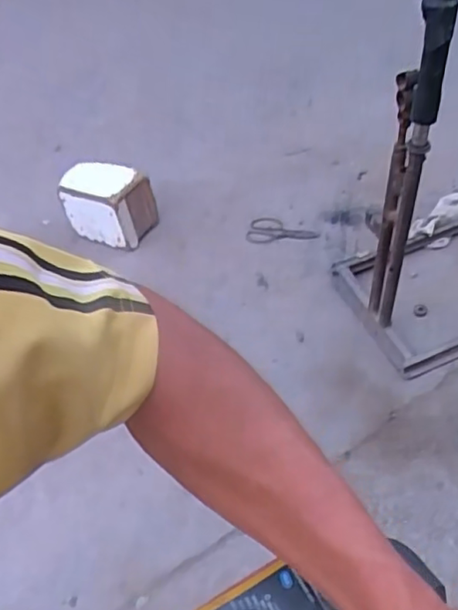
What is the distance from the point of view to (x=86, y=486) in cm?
109.3

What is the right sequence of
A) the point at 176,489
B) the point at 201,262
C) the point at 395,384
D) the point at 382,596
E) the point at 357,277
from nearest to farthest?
the point at 382,596, the point at 176,489, the point at 395,384, the point at 357,277, the point at 201,262

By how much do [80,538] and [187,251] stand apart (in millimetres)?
835

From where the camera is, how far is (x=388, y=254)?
3.882 feet

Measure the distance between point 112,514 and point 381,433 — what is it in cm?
54.1

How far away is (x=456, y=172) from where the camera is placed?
63.90 inches

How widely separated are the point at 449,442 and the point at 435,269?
0.487 meters

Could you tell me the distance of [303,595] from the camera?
362mm

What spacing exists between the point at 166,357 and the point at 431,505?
0.865 m

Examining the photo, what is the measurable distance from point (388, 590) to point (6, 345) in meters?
0.217

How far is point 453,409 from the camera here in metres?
1.152

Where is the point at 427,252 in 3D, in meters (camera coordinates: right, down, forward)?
(0.495, -0.125, 1.480)

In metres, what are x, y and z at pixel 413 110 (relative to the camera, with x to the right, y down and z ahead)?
(0.297, -0.302, 0.989)

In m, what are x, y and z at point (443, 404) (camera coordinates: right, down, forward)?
(0.441, 0.203, 1.169)

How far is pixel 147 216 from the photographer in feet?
5.240

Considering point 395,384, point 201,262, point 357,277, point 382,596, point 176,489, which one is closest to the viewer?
point 382,596

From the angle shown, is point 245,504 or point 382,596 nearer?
point 382,596

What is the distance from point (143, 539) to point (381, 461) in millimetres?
474

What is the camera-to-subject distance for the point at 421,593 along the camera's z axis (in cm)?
27.4

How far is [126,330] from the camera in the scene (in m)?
0.339

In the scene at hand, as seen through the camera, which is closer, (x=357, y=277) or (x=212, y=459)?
(x=212, y=459)

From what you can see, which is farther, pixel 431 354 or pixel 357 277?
pixel 357 277

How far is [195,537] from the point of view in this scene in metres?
1.027
